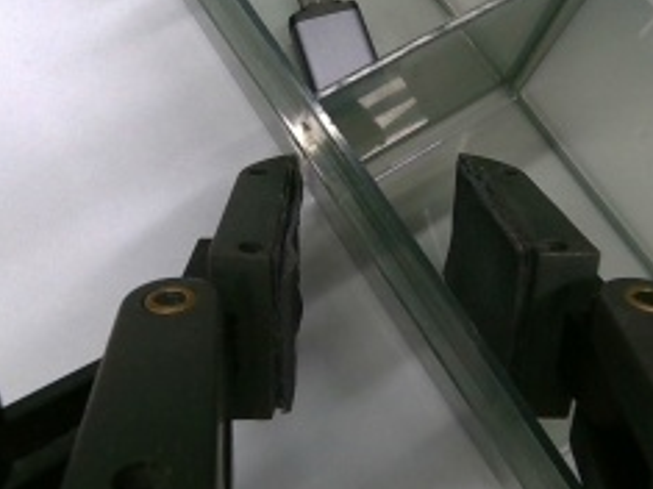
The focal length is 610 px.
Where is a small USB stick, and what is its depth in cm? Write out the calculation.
Pixel: (329, 29)
Endpoints: (295, 42), (363, 17)
Apparent span = √((363 - 295)² + (42 - 17)²) = 72 px
Actual span ≈ 1.4 cm
Distance = focal length × actual span / apparent span = 610 × 1.4 / 72 = 11.9 cm
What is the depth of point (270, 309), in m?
0.072
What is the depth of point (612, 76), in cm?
9.5
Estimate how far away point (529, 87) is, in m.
0.117
